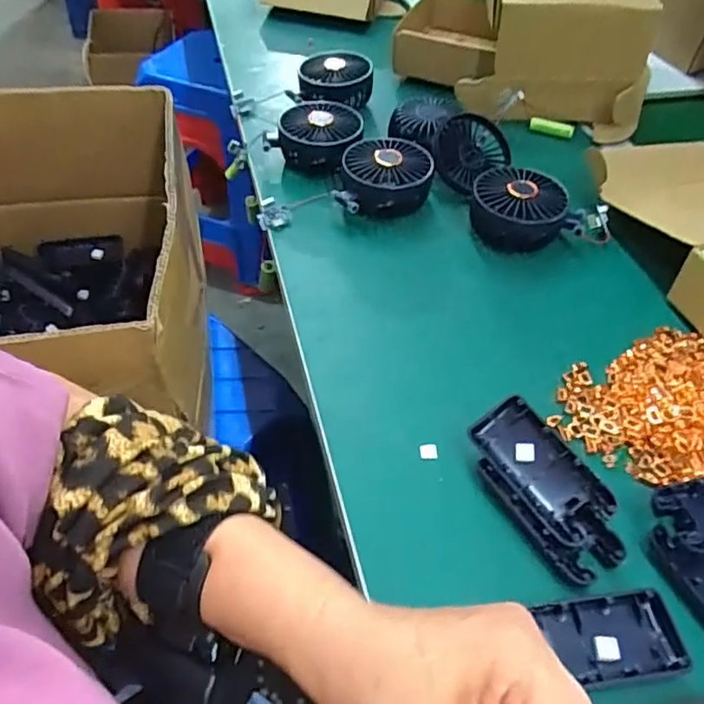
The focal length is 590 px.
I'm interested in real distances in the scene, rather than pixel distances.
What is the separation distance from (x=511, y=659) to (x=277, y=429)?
0.525 metres

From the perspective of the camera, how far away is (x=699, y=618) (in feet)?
1.113

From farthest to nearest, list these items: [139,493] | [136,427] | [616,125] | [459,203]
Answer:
[616,125], [459,203], [136,427], [139,493]

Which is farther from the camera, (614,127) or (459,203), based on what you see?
(614,127)

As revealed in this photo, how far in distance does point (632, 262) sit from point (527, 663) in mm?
434

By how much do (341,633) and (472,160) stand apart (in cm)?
51.1

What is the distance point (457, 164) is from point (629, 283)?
211 millimetres

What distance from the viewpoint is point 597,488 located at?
362 millimetres

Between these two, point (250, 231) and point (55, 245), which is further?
point (250, 231)

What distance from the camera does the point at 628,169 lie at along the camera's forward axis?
0.583 metres

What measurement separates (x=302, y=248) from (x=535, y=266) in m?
0.213

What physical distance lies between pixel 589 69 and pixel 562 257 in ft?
0.846

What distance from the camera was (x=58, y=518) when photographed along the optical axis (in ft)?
0.881

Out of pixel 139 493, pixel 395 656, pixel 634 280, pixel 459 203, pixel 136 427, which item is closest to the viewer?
pixel 395 656

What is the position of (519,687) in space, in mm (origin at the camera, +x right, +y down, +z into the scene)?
(56, 112, 198)

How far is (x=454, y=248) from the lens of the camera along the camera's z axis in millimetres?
552

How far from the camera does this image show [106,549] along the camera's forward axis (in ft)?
0.880

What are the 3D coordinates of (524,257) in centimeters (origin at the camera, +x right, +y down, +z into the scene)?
(16.0, -8.8, 54.8)

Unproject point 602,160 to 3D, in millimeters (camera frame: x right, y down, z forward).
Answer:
(238, -181, 561)

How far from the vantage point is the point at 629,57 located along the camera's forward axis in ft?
2.074

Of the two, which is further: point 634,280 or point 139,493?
point 634,280

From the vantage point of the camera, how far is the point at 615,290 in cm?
51.1

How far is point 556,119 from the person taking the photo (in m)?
0.695
